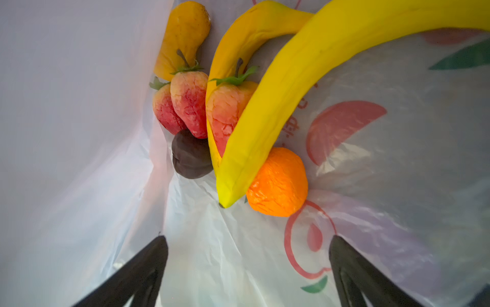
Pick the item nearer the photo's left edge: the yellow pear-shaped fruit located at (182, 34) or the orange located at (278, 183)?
The yellow pear-shaped fruit.
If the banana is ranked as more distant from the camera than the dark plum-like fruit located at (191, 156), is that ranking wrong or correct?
Wrong.
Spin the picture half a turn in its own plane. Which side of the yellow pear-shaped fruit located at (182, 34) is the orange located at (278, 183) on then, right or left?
Left.
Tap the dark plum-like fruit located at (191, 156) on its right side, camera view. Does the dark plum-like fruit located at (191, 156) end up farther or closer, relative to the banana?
Farther.
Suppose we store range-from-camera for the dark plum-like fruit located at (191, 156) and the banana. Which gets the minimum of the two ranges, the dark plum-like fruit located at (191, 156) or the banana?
The banana.
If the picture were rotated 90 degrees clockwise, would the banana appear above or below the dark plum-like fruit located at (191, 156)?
Below.
